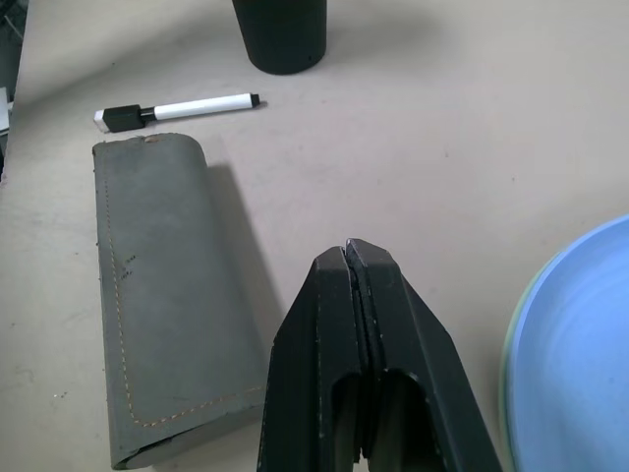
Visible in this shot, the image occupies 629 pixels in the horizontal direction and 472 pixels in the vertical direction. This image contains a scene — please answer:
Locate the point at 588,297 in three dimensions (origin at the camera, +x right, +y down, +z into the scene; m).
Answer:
(0.118, 0.026, 0.161)

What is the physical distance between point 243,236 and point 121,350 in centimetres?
8.2

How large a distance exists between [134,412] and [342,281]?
100 mm

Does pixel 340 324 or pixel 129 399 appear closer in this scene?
pixel 340 324

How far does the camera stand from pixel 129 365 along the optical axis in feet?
0.460

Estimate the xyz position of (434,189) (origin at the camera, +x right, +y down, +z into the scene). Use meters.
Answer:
(0.068, -0.025, 0.208)

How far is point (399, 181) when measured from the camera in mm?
213

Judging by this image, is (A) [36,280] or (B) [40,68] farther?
(B) [40,68]

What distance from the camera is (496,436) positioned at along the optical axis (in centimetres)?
14.7

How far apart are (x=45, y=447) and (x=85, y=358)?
0.036m

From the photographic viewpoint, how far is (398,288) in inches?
2.81

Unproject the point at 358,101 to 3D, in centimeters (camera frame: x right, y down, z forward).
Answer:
(3.3, -8.8, 25.4)

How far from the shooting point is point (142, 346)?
0.474 ft

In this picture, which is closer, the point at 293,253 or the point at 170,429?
the point at 170,429

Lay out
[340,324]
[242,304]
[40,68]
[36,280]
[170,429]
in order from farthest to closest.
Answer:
[40,68]
[36,280]
[242,304]
[170,429]
[340,324]

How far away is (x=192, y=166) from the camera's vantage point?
0.660ft

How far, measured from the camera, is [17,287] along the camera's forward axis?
0.648ft

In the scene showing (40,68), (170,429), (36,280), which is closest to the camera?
(170,429)

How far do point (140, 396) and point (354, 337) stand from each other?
10.4cm

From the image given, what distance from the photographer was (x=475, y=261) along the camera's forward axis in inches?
7.14

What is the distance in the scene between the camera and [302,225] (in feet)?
0.672

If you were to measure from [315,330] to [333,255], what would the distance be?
0.022 m
